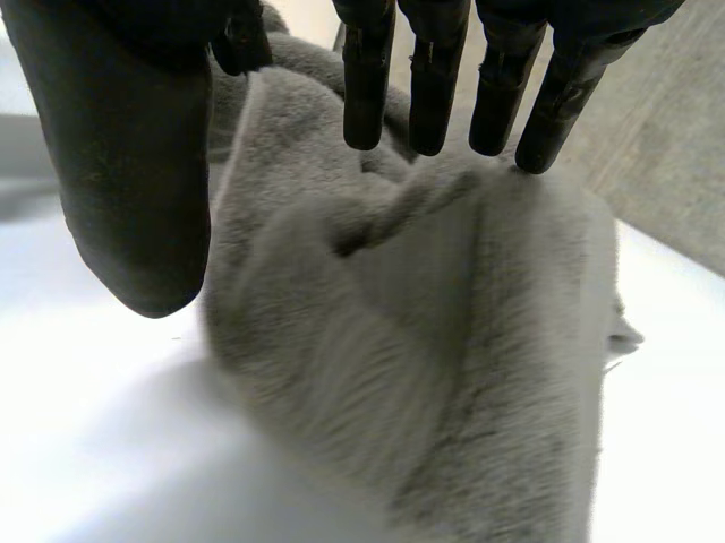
point (600,87) camera distance: 0.595 meters
point (158,457) depth estimate: 0.174 meters
depth to point (693,128): 0.537 meters
sensor-to-point (619,155) distance: 0.595 meters
measured depth of point (655,293): 0.379 meters
farther from lens, point (724,358) or point (687,145): point (687,145)
